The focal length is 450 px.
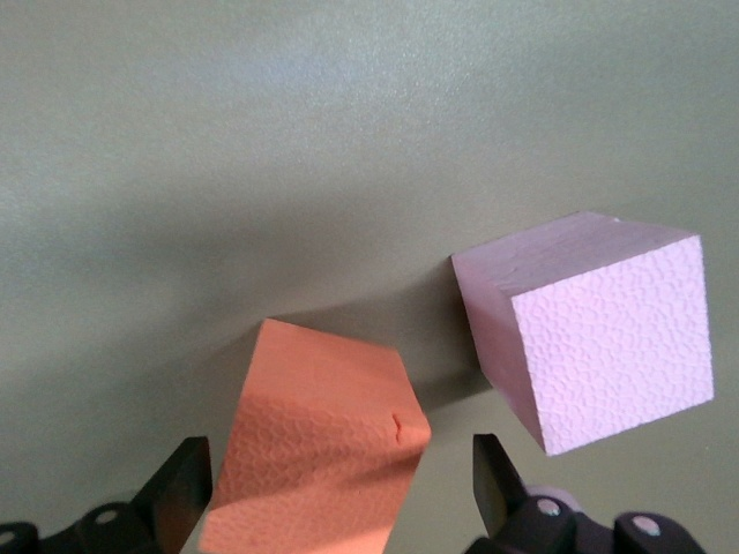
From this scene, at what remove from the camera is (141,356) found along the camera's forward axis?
183 mm

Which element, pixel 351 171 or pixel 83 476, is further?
pixel 83 476

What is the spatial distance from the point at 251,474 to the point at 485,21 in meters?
0.17

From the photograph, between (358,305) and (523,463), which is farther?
(523,463)

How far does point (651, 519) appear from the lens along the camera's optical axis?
95mm

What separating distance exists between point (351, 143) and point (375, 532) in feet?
0.45

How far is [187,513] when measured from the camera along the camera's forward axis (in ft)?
0.42

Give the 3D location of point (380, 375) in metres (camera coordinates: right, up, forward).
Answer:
(0.003, -0.035, 0.163)

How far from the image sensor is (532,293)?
0.13 meters

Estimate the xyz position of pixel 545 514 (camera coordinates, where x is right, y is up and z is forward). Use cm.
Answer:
(3.9, -5.4, 10.1)

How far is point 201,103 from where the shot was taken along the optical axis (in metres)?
0.16

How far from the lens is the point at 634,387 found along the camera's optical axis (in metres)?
0.14

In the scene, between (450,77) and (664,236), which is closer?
(664,236)

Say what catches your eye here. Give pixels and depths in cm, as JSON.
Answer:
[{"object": "pink block", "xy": [590, 335], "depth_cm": 13.4}, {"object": "tilted orange block", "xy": [323, 456], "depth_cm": 13.1}]

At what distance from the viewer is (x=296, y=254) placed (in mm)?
178

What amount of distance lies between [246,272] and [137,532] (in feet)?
0.33

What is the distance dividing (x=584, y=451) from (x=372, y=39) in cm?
21.5

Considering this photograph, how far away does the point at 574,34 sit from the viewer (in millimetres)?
168
